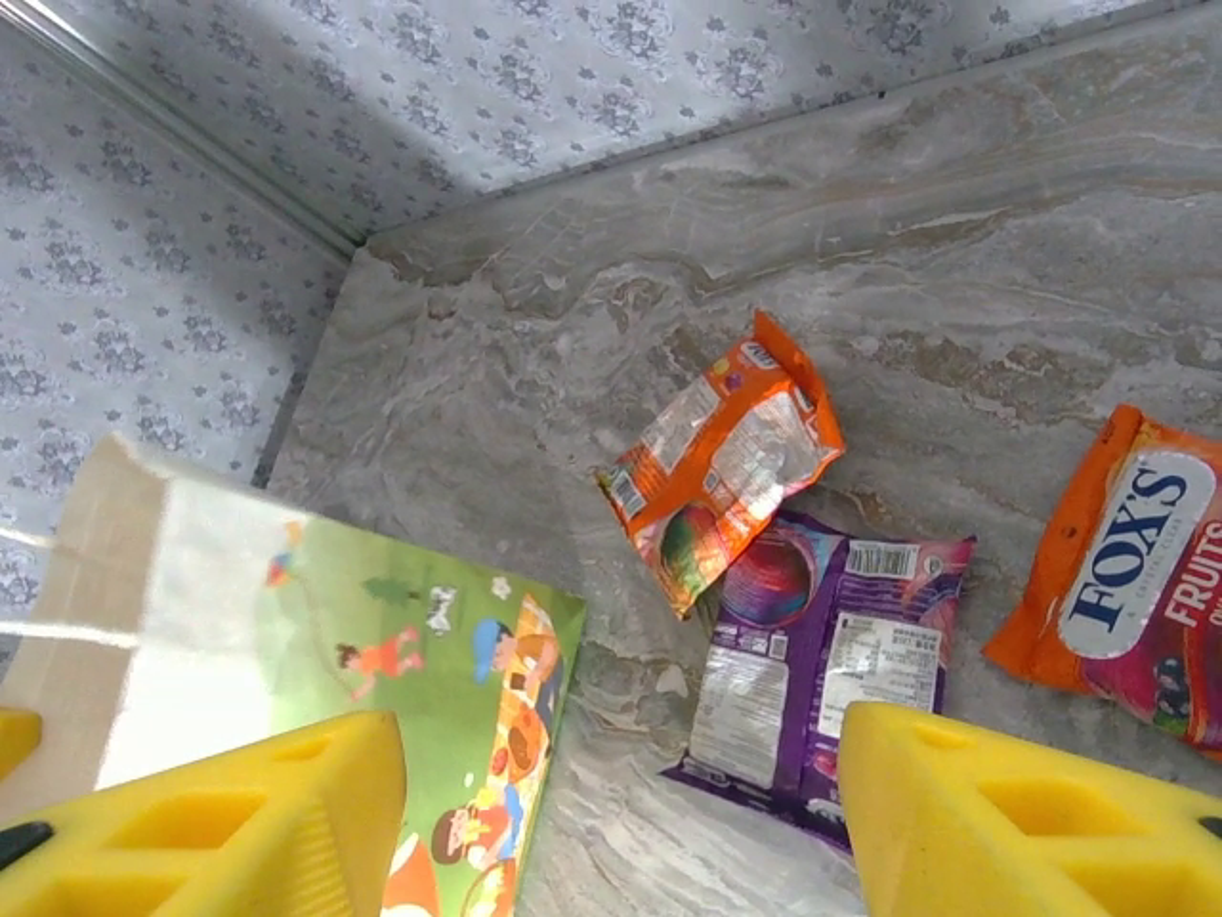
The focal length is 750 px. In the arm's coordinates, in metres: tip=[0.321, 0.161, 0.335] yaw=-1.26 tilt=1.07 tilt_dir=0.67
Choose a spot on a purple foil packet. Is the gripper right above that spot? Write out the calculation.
Purple foil packet: pixel (833, 619)
Where the gripper would land: (1015, 838)
Gap right in the image: about -0.054 m
Gap up in the image: about 0.099 m
Image right, in the arm's axes = (cos(yaw), sin(yaw)) = (cos(-1.26), sin(-1.26)) = (0.306, -0.952)
Image up, in the arm's axes = (-sin(yaw), cos(yaw)) = (0.952, 0.306)
Move = gap right * image right + gap up * image up = -0.054 * (0.306, -0.952) + 0.099 * (0.952, 0.306) = (0.078, 0.082) m
Target = tip + move = (0.321, 0.161) + (0.078, 0.082) = (0.399, 0.243) m
Distance to move = sqrt(0.078^2 + 0.082^2) = 0.113 m
Lined up (within 0.02 m)? 0.113 >= 0.02, so no
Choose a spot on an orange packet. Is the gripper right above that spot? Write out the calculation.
Orange packet: pixel (749, 434)
Where the gripper would land: (1015, 838)
Gap right in the image: about -0.078 m
Gap up in the image: about 0.207 m
Image right, in the arm's axes = (cos(yaw), sin(yaw)) = (cos(-1.26), sin(-1.26)) = (0.306, -0.952)
Image up, in the arm's axes = (-sin(yaw), cos(yaw)) = (0.952, 0.306)
Move = gap right * image right + gap up * image up = -0.078 * (0.306, -0.952) + 0.207 * (0.952, 0.306) = (0.173, 0.138) m
Target = tip + move = (0.321, 0.161) + (0.173, 0.138) = (0.494, 0.299) m
Distance to move = sqrt(0.173^2 + 0.138^2) = 0.221 m
Lined up (within 0.02 m)? 0.221 >= 0.02, so no
